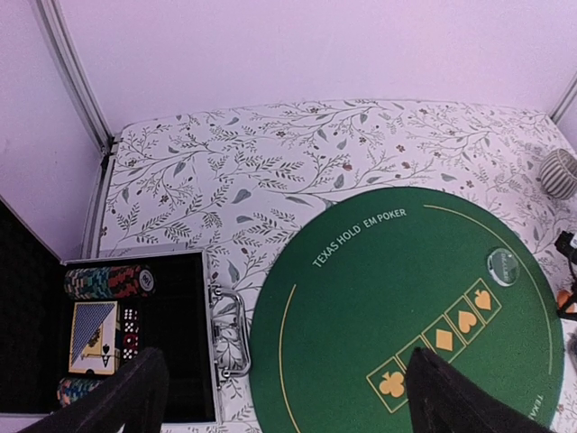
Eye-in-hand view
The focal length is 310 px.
left or right from the gripper to the floral cloth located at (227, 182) - Left
fingertip approach offset of the floral cloth - 37 centimeters
